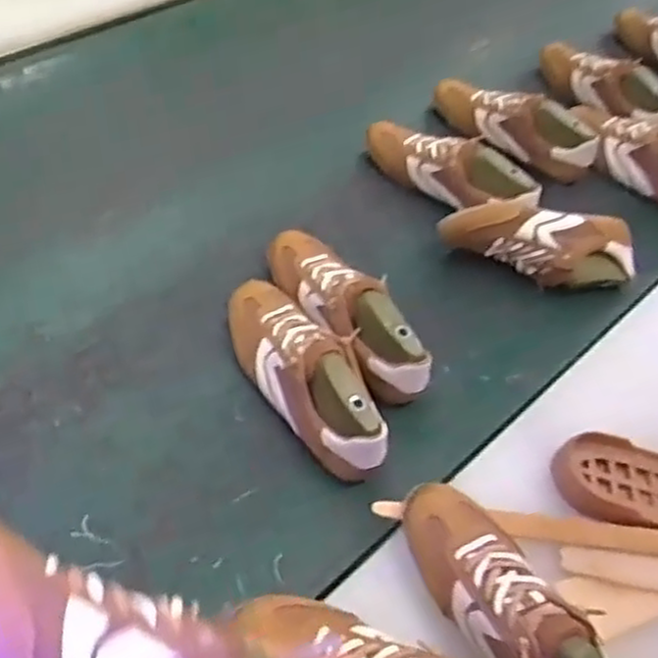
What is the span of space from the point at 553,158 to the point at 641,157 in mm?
153

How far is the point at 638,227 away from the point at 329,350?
2.293ft

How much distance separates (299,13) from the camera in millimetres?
1106

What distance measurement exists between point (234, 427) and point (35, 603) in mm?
467

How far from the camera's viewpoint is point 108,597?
0.343 m

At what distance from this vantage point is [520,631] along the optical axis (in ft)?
1.894

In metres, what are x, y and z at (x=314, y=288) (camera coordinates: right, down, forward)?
(-0.017, -0.046, 0.840)

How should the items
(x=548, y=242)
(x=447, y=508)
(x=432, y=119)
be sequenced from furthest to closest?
(x=432, y=119) > (x=548, y=242) > (x=447, y=508)

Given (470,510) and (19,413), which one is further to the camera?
(19,413)

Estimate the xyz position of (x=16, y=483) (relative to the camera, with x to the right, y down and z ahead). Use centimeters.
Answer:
(-30.0, 14.8, 70.6)

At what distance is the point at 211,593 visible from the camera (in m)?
0.672

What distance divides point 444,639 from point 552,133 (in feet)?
2.440

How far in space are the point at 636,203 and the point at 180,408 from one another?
78.6cm

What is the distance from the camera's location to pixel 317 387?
2.435ft

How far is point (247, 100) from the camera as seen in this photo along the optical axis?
1145mm

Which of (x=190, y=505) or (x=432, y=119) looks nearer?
(x=190, y=505)

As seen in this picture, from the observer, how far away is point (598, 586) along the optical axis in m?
0.692

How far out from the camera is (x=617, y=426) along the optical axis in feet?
6.307

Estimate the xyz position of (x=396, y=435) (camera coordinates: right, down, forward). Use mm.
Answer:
(69, 110, 804)

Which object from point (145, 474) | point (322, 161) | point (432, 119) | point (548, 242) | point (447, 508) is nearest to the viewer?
point (447, 508)

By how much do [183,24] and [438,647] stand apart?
3.208 ft

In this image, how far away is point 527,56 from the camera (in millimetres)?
1240

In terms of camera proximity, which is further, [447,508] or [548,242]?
[548,242]
